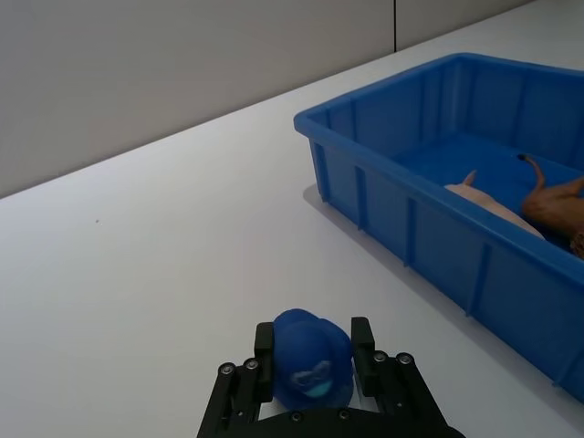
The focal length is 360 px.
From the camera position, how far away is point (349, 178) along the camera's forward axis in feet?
0.78

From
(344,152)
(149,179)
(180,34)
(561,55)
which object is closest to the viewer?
(344,152)

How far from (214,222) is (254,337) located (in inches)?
4.62

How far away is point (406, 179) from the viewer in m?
0.17

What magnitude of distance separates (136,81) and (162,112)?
46mm

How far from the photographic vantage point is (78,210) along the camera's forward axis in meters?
0.34

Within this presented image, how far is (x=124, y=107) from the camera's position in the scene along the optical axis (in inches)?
16.67

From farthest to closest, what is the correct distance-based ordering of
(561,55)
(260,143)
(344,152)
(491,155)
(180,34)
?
(561,55) → (180,34) → (260,143) → (491,155) → (344,152)

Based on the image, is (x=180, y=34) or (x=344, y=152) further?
(x=180, y=34)

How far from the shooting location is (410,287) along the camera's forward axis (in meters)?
0.21

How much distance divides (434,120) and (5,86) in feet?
1.39

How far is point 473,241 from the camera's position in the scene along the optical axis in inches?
6.36

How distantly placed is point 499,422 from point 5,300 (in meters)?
0.31

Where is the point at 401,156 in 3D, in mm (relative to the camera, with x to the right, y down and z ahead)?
(95, -50, 318)

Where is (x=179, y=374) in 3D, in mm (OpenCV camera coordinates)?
(-59, 84, 186)

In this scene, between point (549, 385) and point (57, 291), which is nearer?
point (549, 385)

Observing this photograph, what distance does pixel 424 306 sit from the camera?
0.659 ft

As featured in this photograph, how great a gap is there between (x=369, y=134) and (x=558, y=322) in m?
0.19

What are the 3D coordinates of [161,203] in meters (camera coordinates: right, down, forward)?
(-0.119, -0.009, 0.323)

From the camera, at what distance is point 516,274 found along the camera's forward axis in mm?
148

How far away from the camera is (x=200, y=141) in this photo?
417 millimetres

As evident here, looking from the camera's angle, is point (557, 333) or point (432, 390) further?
point (432, 390)

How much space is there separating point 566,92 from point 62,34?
452mm
